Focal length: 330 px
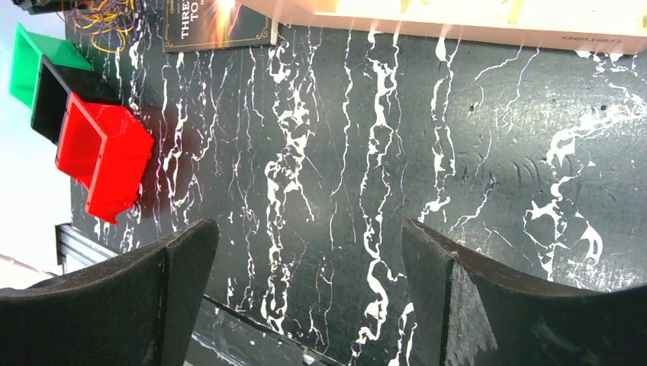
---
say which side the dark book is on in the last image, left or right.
Left
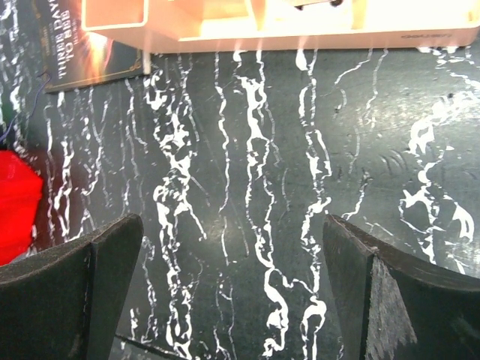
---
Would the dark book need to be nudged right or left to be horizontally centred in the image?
Right
